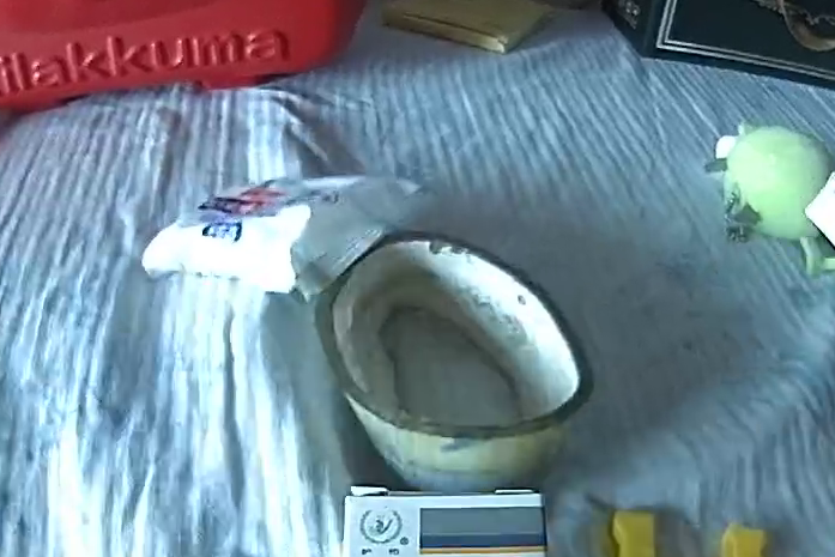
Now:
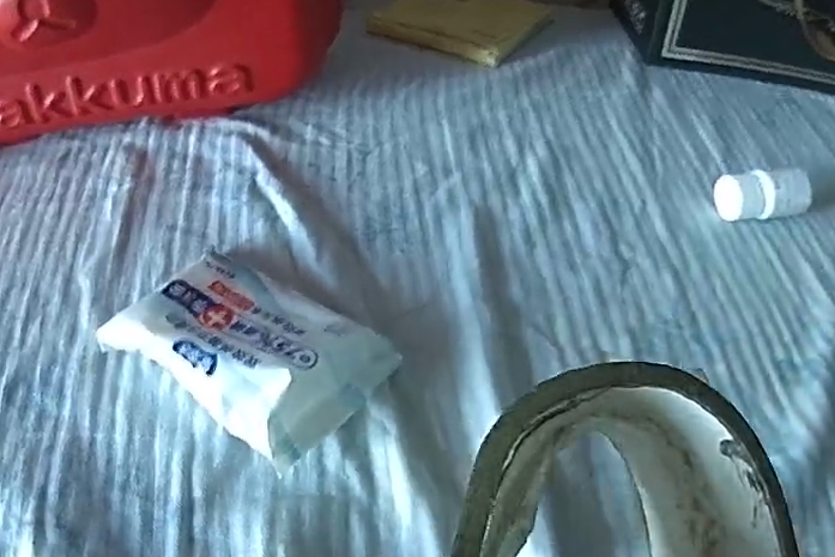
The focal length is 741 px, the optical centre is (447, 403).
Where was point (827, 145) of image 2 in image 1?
[811, 125]
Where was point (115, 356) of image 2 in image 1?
[160, 279]
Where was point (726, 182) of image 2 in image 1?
[727, 143]
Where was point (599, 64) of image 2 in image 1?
[598, 53]
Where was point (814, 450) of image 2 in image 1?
[833, 359]
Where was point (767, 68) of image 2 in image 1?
[752, 60]
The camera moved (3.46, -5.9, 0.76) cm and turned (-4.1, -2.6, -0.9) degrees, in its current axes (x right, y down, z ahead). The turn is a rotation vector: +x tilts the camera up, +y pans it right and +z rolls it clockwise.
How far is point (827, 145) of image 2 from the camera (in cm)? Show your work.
In image 1: (811, 125)
Lens distortion: too large to triangulate
Estimated depth: about 43.8 cm
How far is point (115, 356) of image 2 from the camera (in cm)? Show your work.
In image 1: (160, 279)
Lens distortion: too large to triangulate
Estimated depth: about 29.8 cm
